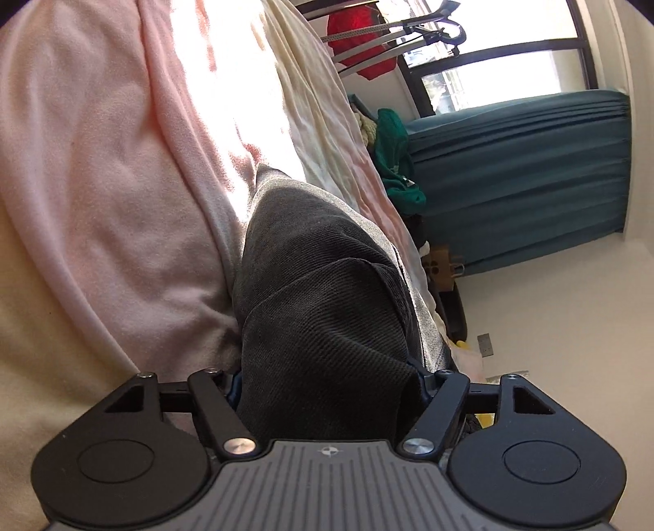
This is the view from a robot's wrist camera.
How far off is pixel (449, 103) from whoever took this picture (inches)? Approximately 60.2 in.
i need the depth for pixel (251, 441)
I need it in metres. Approximately 0.063 m.
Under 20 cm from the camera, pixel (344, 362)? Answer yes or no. Yes.
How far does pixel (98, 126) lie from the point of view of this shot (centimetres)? Approximately 9.4 cm.
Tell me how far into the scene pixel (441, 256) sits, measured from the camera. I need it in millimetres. Approximately 1916 mm.
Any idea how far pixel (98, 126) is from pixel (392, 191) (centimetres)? Approximately 144.4 cm.
